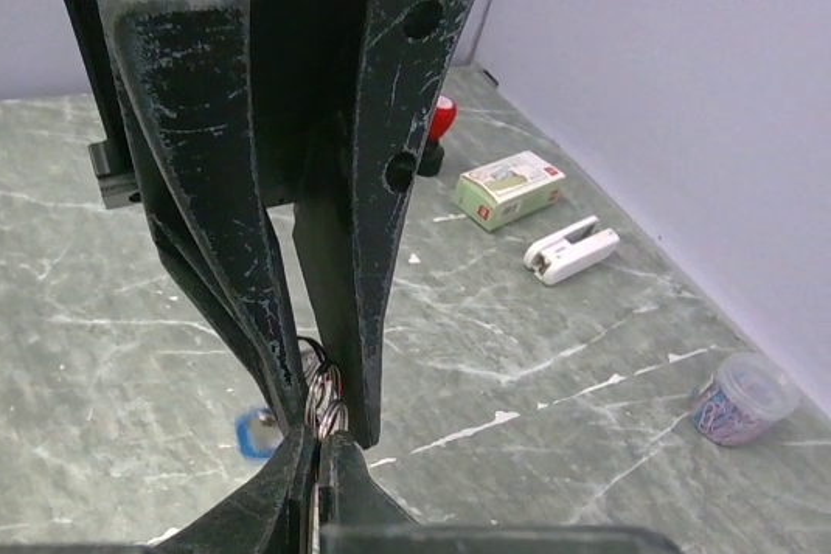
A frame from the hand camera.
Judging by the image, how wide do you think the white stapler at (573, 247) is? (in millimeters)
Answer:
43 millimeters
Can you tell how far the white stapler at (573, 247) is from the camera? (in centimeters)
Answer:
58 centimeters
